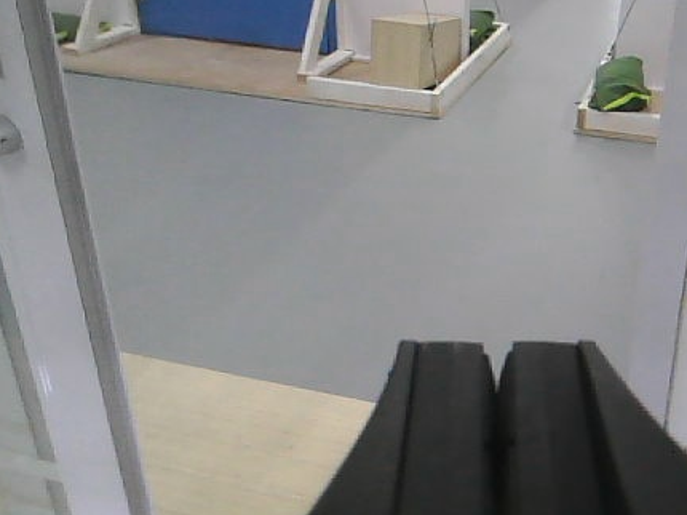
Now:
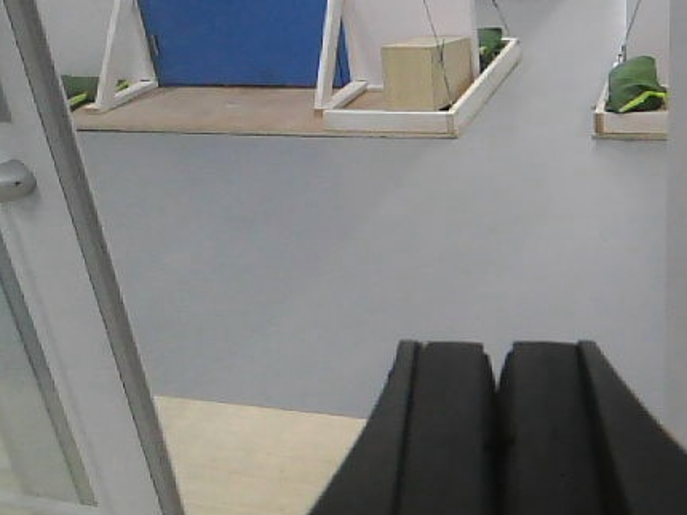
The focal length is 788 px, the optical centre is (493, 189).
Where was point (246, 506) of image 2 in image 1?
[199, 469]
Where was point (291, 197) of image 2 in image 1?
[268, 162]
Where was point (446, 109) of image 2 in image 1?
[431, 89]
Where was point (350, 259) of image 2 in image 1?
[323, 231]
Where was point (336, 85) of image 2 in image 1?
[322, 52]
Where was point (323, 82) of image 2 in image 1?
[309, 47]
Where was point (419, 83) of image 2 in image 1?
[406, 60]
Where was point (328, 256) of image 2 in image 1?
[300, 225]
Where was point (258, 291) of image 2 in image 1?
[227, 254]
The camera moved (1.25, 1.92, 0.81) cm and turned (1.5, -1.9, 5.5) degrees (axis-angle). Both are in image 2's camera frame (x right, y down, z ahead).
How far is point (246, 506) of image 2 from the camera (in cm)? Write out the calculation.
In image 1: (199, 469)
Lens distortion: small
With the camera's turn undone = (199, 469) rotated by (-1.5, 1.9, -5.5) degrees = (255, 515)
Parallax in x = 255 - 246 = 9 px, too small to triangulate
Estimated depth ≈ 135.6 cm
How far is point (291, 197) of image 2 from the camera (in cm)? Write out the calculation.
In image 1: (268, 162)
Lens distortion: small
With the camera's turn undone = (268, 162) rotated by (-1.5, 1.9, -5.5) degrees = (295, 203)
Parallax in y = 203 - 197 = 6 px, too small to triangulate
Estimated depth ≈ 256.6 cm
